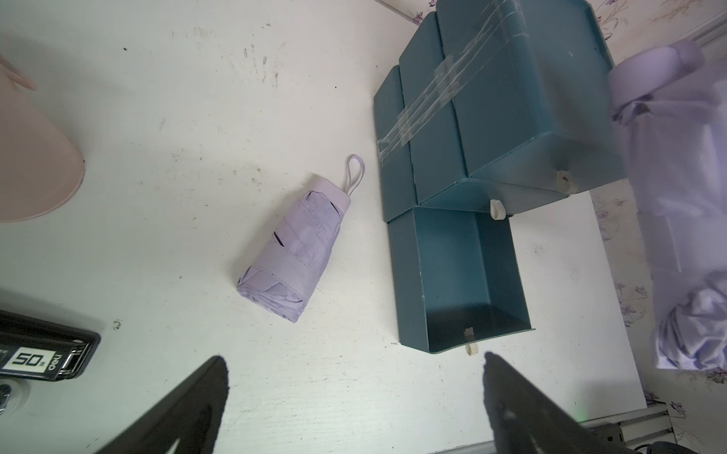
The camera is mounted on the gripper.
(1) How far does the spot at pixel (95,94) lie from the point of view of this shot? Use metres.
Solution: Its depth is about 0.268 m.
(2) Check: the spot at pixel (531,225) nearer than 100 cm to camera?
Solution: yes
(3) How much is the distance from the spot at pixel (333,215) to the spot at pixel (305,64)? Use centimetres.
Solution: Around 23.7 cm, point to point.
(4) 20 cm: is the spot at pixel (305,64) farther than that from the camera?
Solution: yes
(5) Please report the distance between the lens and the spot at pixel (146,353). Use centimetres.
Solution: It's 23.3 cm away.
